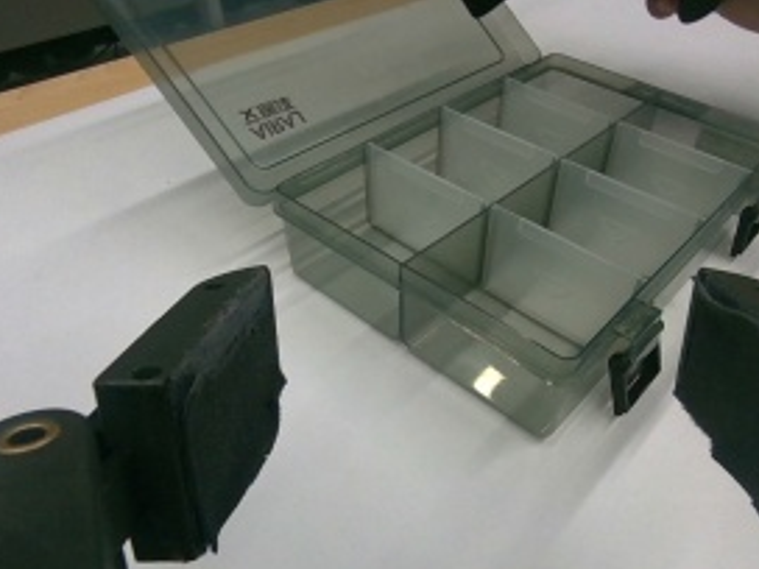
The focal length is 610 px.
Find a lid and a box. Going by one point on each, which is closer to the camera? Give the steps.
Lid: at (291, 73), depth ≈ 25.9 cm
Box: at (531, 263), depth ≈ 22.3 cm
Compare the depths: 22.3 < 25.9
Closer to the camera: box
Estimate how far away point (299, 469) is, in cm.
18.8
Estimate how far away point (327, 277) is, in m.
0.235
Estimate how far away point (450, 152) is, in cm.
28.5
